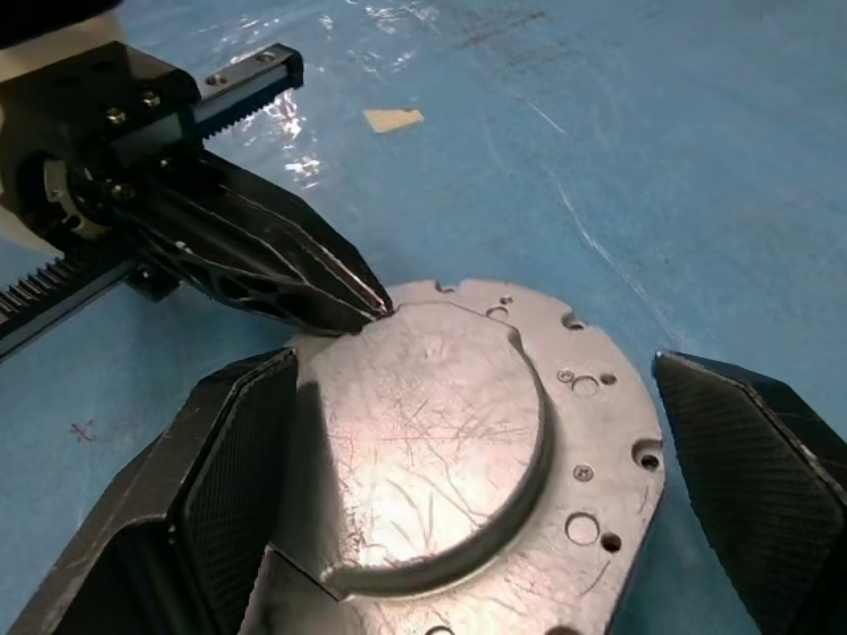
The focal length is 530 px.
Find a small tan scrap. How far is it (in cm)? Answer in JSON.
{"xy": [393, 119], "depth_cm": 26.0}
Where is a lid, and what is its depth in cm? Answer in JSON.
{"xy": [424, 435], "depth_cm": 9.5}
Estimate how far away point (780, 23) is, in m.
0.257
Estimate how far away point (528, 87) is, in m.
0.259
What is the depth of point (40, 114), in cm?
11.6
